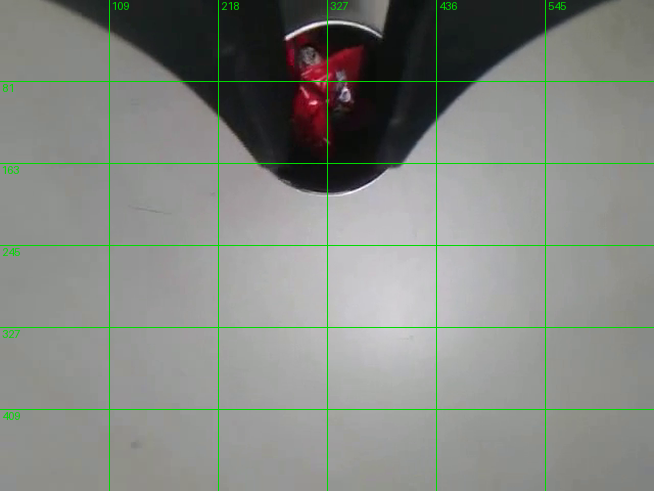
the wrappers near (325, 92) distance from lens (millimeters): 215
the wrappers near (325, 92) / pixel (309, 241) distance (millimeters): 110
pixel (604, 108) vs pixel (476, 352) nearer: pixel (604, 108)
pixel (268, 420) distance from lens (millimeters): 371
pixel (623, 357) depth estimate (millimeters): 398
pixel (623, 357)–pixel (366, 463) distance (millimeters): 219
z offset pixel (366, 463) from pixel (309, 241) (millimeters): 104
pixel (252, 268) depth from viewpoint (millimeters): 310
